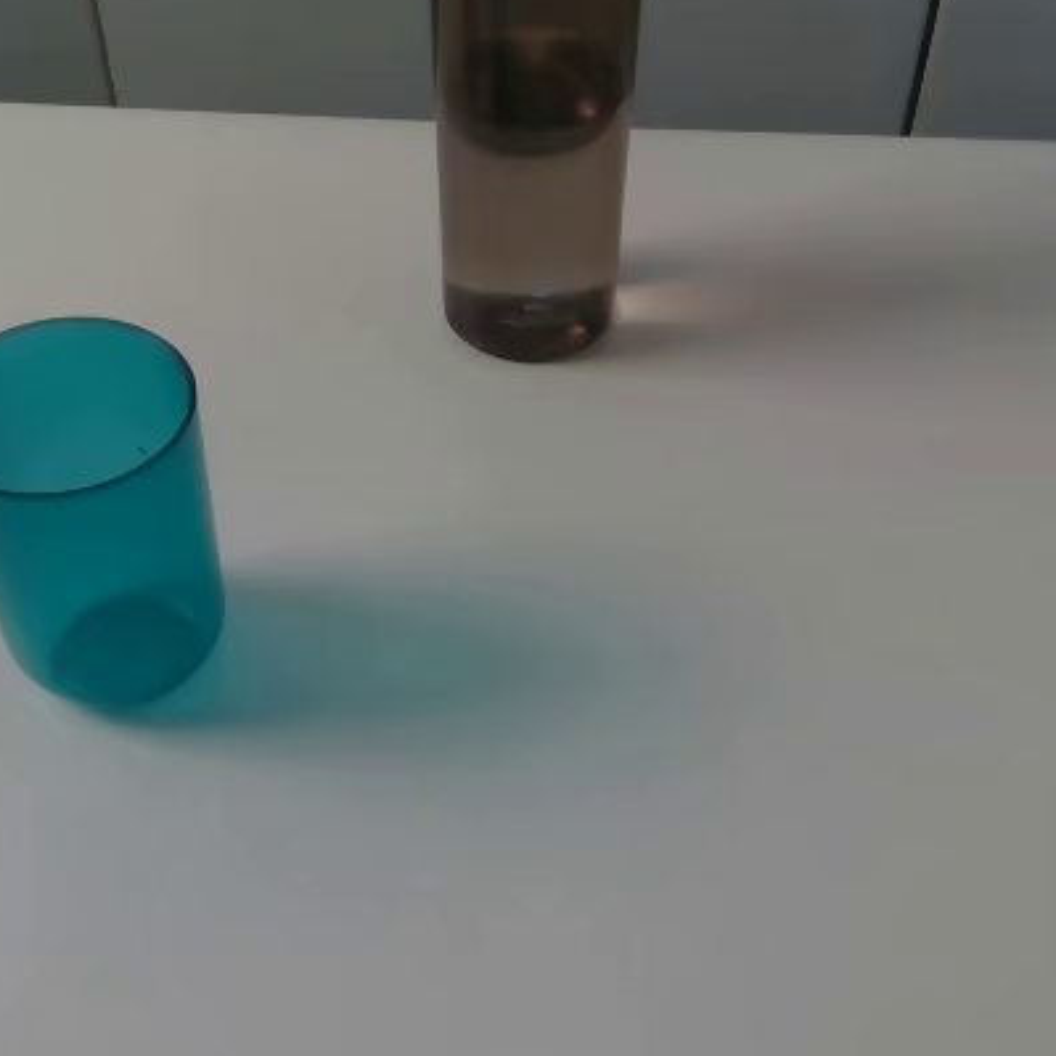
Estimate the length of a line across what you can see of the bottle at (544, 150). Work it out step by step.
Physical span: about 6.1 cm
Opposite edges: (438, 150), (625, 150)
Span in pixels = 625 - 438 = 187 px
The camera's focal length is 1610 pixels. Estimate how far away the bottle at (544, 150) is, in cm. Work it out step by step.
Distance = focal length * physical span / span in pixels = 1610 * 6.1 / 187 = 52.5 cm
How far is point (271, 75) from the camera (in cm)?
83.5
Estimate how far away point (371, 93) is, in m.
0.84
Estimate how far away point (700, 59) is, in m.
0.81
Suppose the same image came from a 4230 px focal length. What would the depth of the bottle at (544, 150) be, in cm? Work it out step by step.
Distance = focal length * physical span / span in pixels = 4230 * 6.1 / 187 = 138.0 cm
